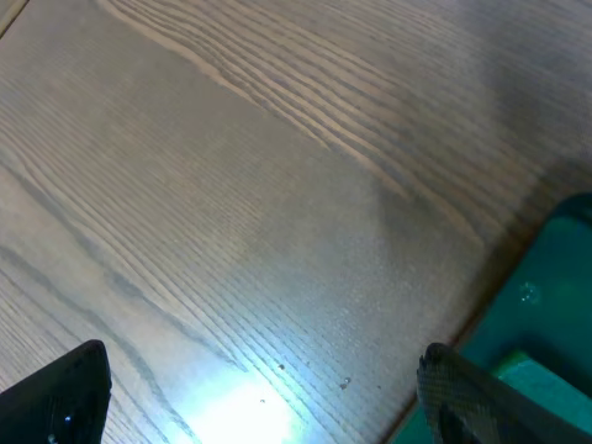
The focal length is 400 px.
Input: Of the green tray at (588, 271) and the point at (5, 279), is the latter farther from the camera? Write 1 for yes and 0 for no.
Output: 1
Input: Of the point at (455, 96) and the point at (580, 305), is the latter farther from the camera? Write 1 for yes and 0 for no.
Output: 0
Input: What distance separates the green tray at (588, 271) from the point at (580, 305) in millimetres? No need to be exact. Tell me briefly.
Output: Approximately 23 millimetres.
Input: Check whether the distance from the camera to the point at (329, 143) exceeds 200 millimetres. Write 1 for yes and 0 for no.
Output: 1
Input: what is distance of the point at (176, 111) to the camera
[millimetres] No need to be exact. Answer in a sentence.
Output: The depth is 362 millimetres.
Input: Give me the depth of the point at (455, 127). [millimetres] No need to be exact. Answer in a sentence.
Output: That's 321 millimetres.
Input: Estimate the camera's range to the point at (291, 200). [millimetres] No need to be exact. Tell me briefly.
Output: 329 millimetres.
